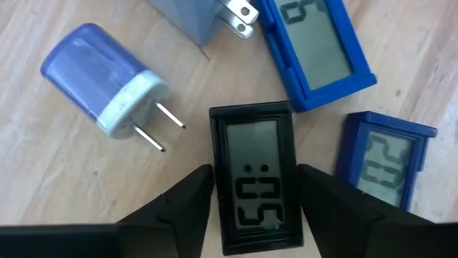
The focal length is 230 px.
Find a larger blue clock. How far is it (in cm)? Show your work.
Pixel: (315, 46)
Opposite edges: (273, 58), (353, 26)
Span in pixels = √((353 − 273)² + (58 − 26)²) = 86 px
Physical span ≈ 3.8 cm
Depth = focal length × physical span / span in pixels = 230 × 3.8 / 86 = 10.2 cm
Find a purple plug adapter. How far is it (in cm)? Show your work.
Pixel: (108, 79)
Opposite edges: (93, 119), (140, 63)
Span in pixels = √((140 − 93)² + (119 − 63)²) = 73 px
Physical span ≈ 2.5 cm
Depth = focal length × physical span / span in pixels = 230 × 2.5 / 73 = 7.9 cm
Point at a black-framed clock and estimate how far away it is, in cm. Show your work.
Pixel: (256, 175)
Opposite edges: (216, 181), (294, 174)
Span in pixels = √((294 − 216)² + (181 − 174)²) = 78 px
Physical span ≈ 3.2 cm
Depth = focal length × physical span / span in pixels = 230 × 3.2 / 78 = 9.4 cm
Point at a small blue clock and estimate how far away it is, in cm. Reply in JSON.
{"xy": [383, 158], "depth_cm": 10.4}
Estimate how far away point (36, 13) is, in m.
0.107
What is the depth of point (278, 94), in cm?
11.5
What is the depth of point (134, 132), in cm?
10.4
